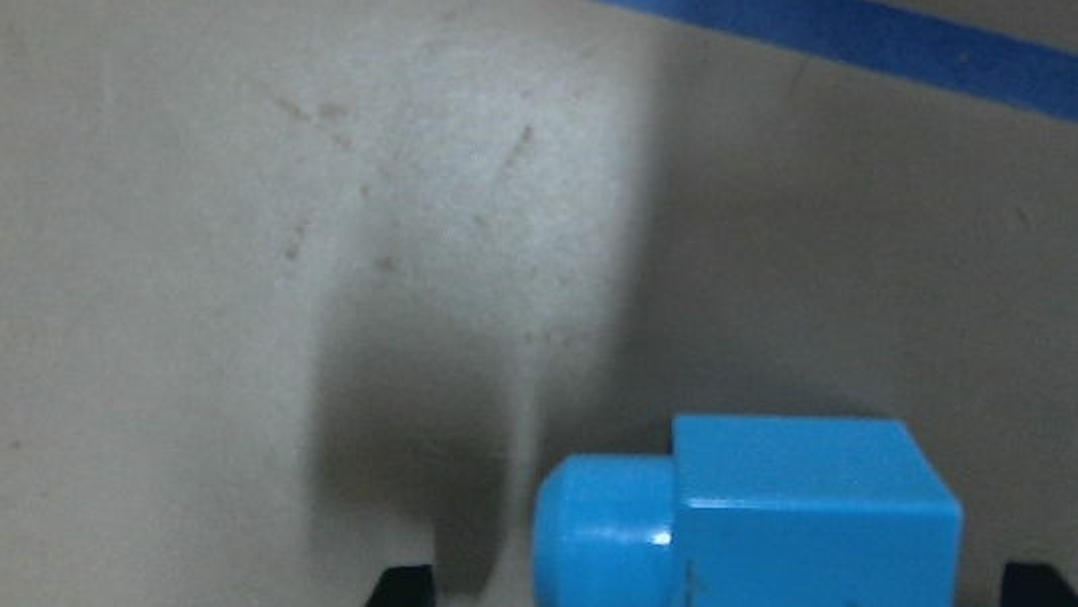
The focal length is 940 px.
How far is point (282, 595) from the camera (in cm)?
15.8
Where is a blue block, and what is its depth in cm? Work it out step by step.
Pixel: (783, 553)
Edge pixels: (536, 571), (953, 571)
Size in pixels = 953 − 536 = 417 px
Real size ≈ 5.7 cm
Distance from the camera = focal length × real size ÷ size in pixels = 940 × 5.7 ÷ 417 = 12.8 cm
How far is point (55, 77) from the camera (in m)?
0.140
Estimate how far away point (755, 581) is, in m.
0.126
